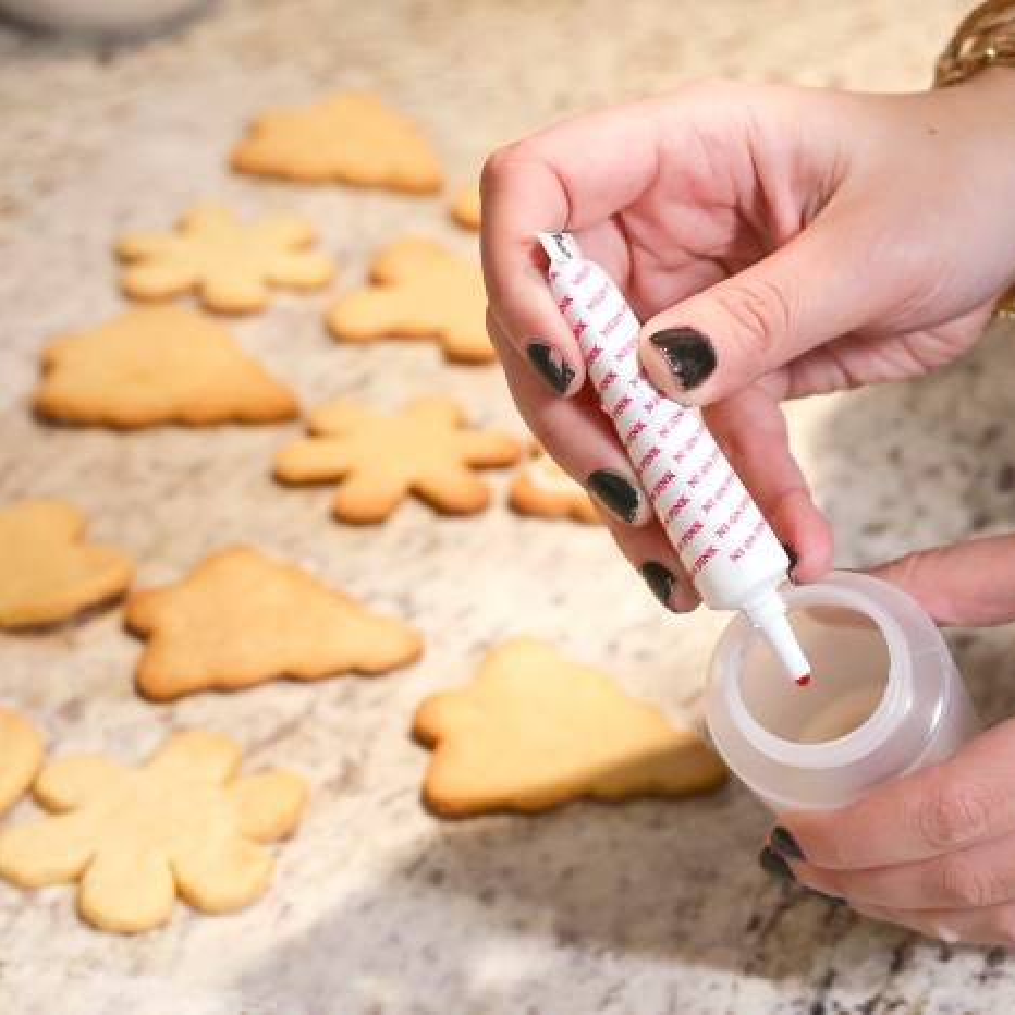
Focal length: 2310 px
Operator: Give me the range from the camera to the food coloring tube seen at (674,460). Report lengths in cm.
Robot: 43.4cm
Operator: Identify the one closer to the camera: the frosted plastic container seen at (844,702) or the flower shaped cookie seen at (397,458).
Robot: the frosted plastic container
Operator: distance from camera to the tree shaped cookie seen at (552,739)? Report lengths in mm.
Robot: 531mm
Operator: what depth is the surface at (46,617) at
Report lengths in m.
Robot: 0.563m
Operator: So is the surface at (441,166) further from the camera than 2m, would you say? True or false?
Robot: false
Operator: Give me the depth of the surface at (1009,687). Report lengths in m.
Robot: 0.540m
